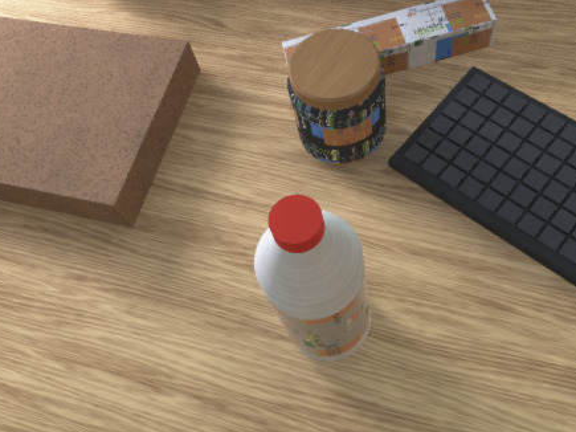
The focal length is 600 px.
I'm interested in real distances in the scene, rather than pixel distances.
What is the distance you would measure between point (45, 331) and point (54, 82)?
238mm

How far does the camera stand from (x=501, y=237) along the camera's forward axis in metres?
0.49

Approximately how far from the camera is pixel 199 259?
1.747 feet

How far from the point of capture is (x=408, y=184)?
20.98 inches

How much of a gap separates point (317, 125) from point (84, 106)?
22.8 cm

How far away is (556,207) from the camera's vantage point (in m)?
0.48

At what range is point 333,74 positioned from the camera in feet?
1.58

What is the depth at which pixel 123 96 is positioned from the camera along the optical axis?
0.57 m

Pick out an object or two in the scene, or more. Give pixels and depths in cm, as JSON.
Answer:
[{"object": "jar", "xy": [338, 96], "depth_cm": 47.1}, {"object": "box", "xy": [45, 115], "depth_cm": 57.9}, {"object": "bottle", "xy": [314, 278], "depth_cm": 35.0}]

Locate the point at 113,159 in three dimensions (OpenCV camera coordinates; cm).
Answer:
(-15.3, -4.9, 54.3)

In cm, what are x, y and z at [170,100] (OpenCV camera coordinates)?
(-11.1, -10.9, 58.1)

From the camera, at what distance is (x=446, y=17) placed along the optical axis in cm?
56.6

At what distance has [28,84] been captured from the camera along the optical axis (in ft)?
1.97
